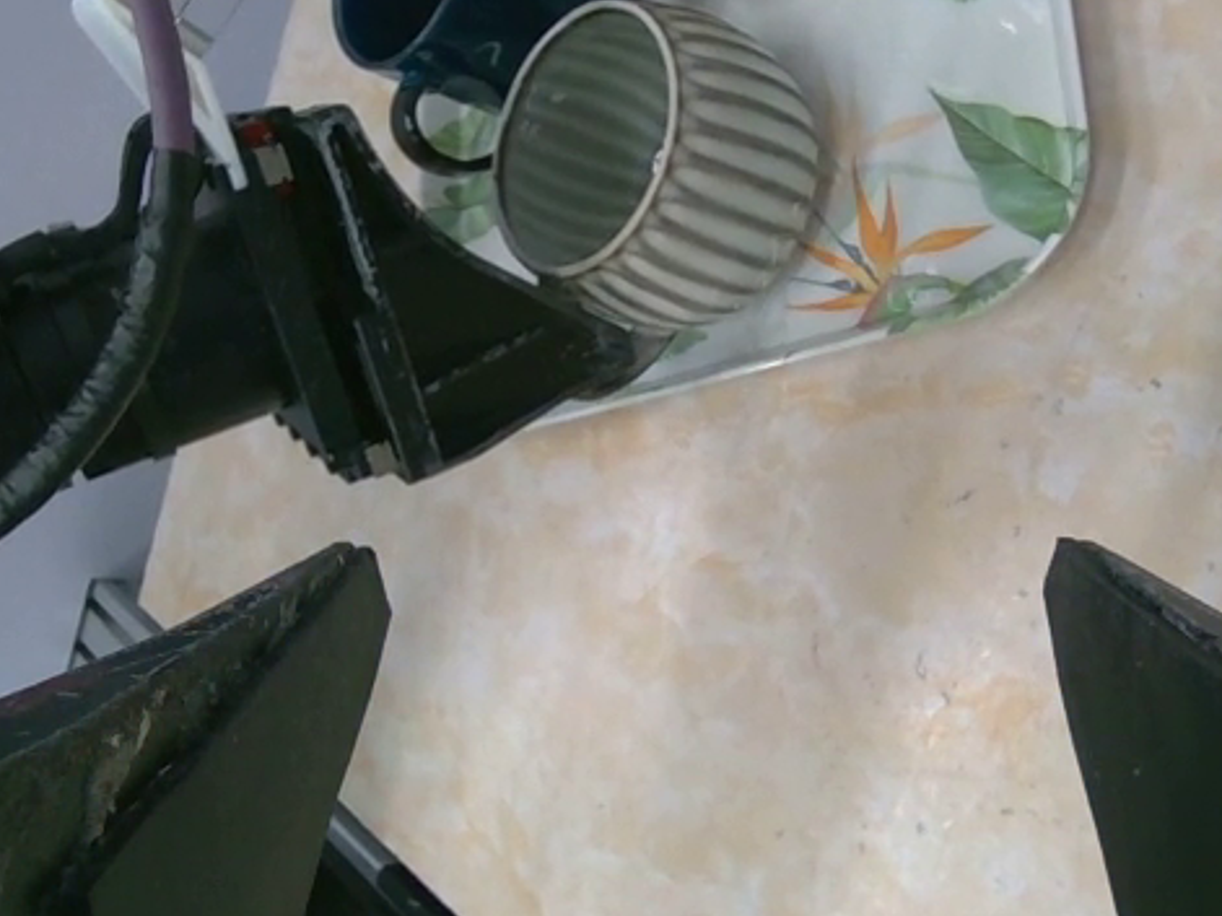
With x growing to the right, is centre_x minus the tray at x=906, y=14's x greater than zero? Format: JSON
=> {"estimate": "no"}
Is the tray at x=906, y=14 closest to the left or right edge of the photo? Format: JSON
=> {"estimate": "right"}
